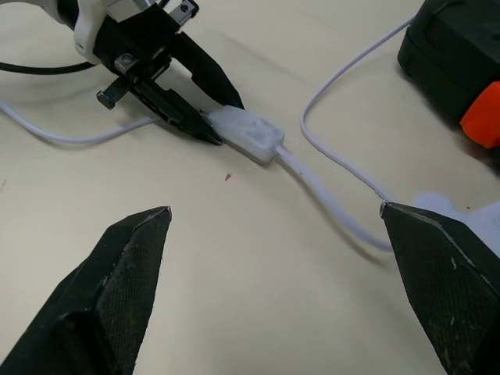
In this image, is the switch narrower than 7cm?
Yes
